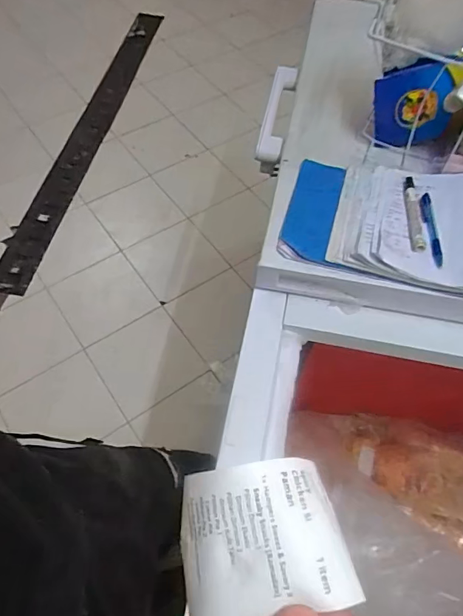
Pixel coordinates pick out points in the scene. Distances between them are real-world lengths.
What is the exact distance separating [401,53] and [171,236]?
119.3 cm

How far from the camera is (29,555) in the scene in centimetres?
27.2

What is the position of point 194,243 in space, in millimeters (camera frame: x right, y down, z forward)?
(-142, -247, 1729)

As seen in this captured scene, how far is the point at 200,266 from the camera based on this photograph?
1.65 meters

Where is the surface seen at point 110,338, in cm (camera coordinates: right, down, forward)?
(-40.5, 10.1, 151.9)

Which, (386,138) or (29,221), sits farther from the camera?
(29,221)

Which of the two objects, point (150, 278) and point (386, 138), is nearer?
point (386, 138)

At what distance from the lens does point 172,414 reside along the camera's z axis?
140.0 cm

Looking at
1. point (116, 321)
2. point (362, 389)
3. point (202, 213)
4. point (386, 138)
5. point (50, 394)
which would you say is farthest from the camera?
point (202, 213)

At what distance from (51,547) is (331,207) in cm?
58.4

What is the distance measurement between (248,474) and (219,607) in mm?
51

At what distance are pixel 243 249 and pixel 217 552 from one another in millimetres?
1555

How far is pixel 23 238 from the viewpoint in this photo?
5.689 ft

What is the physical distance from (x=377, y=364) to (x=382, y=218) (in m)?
0.60

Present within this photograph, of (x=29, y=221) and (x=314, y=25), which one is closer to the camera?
(x=314, y=25)

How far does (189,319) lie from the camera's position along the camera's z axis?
155.9 cm

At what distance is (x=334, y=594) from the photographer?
0.17m

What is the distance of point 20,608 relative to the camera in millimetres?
263

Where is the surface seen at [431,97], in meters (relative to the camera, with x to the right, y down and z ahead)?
(0.304, -0.321, 0.695)

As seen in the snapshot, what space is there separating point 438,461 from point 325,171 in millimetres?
634

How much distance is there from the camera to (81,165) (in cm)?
197.2

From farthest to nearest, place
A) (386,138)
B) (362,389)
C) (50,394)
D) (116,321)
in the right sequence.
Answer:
(116,321)
(50,394)
(362,389)
(386,138)

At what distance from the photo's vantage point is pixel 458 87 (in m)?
0.67
